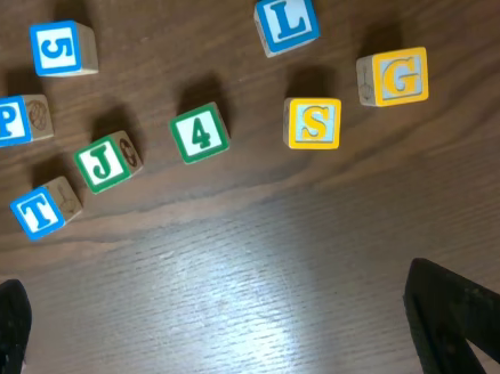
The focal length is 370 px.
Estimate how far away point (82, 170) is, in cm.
23.9
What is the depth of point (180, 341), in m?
0.292
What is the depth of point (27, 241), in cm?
28.6
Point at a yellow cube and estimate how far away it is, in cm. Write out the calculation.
Location: (393, 71)
Edges: (389, 51), (396, 104)
Span in the image = √((396 − 389)² + (104 − 51)²) = 53 px
True span ≈ 3.1 cm
Depth = focal length × true span ÷ span in the image = 370 × 3.1 ÷ 53 = 21.6 cm
